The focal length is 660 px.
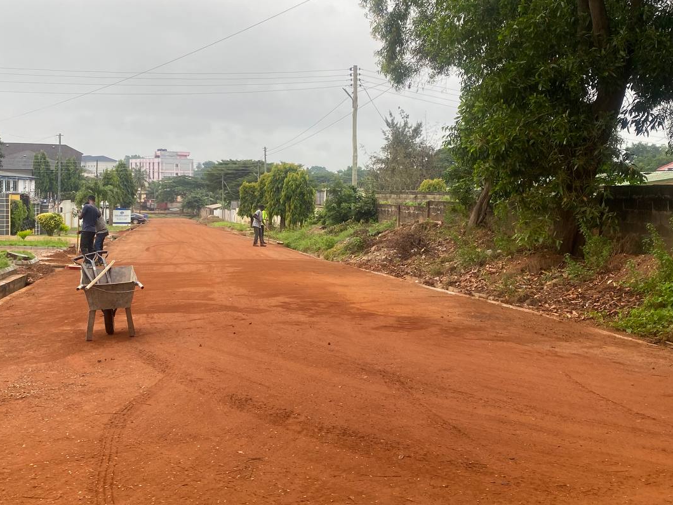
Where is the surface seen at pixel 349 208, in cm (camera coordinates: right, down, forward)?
(57, -196, 2979)

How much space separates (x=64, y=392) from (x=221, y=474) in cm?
253

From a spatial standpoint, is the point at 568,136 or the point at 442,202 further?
the point at 442,202

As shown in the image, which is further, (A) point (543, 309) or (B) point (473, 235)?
(B) point (473, 235)

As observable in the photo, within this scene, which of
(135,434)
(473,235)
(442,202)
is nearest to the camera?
(135,434)

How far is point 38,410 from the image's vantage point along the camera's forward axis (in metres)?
5.42

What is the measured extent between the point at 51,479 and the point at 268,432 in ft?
5.01

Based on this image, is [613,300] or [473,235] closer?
[613,300]

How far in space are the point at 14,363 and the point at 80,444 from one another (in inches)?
117

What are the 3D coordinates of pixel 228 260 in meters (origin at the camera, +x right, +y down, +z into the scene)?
(-3.42, 0.24, 20.87)

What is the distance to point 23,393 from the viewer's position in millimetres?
5886

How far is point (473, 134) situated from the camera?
13.7 m

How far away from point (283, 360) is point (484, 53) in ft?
32.9

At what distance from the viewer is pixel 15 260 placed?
19126mm

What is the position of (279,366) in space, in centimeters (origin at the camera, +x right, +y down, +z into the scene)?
(-59, 118, 687)

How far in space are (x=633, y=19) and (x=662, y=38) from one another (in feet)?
2.62

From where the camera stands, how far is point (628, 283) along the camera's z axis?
35.9 ft

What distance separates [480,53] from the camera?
1515 centimetres

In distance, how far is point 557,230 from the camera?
13.6 m

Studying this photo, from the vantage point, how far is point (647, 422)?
536 centimetres

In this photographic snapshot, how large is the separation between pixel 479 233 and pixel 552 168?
17.1 feet

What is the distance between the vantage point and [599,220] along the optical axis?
1268cm

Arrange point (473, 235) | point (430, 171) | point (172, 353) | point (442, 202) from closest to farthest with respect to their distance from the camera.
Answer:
point (172, 353) → point (473, 235) → point (442, 202) → point (430, 171)
